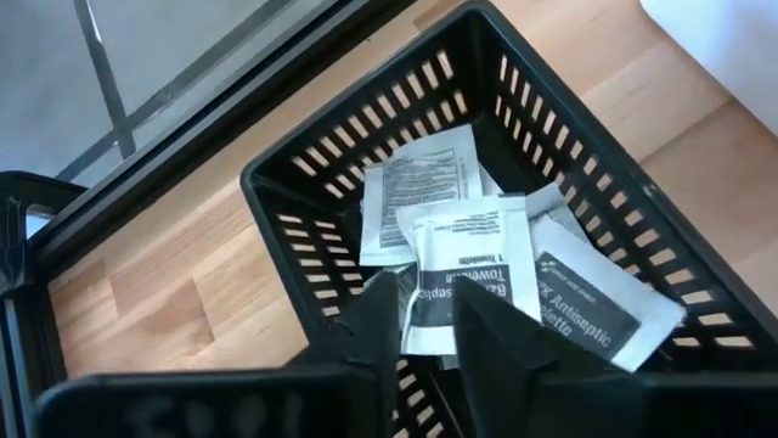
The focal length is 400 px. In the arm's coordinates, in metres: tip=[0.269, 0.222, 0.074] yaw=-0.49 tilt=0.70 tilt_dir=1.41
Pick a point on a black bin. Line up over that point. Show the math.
Black bin: at (364, 122)
Spot straight below the gripper: (445, 302)
Gap right in the image ~ -0.027 m
Gap up in the image ~ 0.070 m
Image right, in the arm's axes = (cos(yaw), sin(yaw)) = (cos(-0.49), sin(-0.49)) = (0.882, -0.471)
Image up, in the arm's axes = (-sin(yaw), cos(yaw)) = (0.471, 0.882)
Move = gap right * image right + gap up * image up = -0.027 * (0.882, -0.471) + 0.070 * (0.471, 0.882) = (0.009, 0.074) m
New position = tip + move = (0.269, 0.222) + (0.009, 0.074) = (0.278, 0.296) m
Distance to move = sqrt(0.009**2 + 0.074**2) = 0.075 m
Lined up before the move (within 0.02 m)? 0.075 >= 0.02, so no
